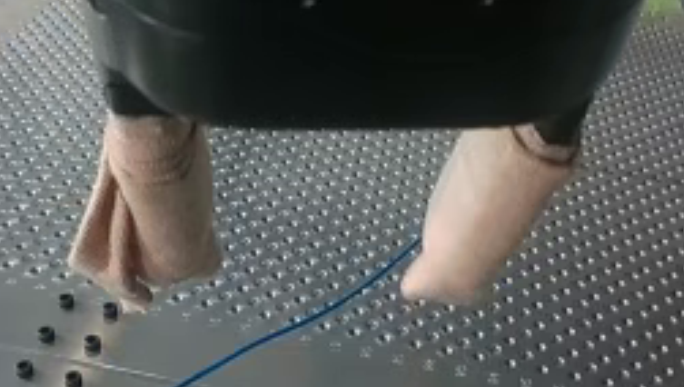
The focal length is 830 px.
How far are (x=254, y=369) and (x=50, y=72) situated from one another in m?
0.405

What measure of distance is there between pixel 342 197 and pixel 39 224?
0.232 m

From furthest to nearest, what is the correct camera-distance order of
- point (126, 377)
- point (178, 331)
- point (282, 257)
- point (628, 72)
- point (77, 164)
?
point (628, 72) > point (77, 164) > point (282, 257) > point (178, 331) > point (126, 377)

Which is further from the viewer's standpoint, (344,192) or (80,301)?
(344,192)

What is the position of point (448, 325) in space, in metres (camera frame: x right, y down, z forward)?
(0.070, 0.087, 0.553)

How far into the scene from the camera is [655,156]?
76.6cm

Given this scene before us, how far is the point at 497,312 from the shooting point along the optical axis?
1.876ft

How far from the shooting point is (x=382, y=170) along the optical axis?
0.698m

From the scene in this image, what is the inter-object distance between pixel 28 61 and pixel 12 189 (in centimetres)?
20.6

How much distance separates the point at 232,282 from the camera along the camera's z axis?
0.561 meters

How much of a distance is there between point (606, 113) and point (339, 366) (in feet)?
1.454

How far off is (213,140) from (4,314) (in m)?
0.254

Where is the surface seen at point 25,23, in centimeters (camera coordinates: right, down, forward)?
(-32.5, -17.6, 83.5)

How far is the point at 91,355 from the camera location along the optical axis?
1.614 ft

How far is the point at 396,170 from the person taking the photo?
0.701 meters

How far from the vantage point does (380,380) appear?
19.96 inches

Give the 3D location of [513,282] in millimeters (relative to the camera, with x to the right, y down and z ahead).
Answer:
(121, 63, 599)

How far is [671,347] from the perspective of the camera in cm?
56.5

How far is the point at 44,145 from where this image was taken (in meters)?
0.664

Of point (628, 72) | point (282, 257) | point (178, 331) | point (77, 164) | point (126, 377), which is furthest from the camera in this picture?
point (628, 72)

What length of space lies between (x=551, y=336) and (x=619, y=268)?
10.4 centimetres

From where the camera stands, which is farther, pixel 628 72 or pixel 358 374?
pixel 628 72

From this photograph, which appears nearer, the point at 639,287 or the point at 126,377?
the point at 126,377
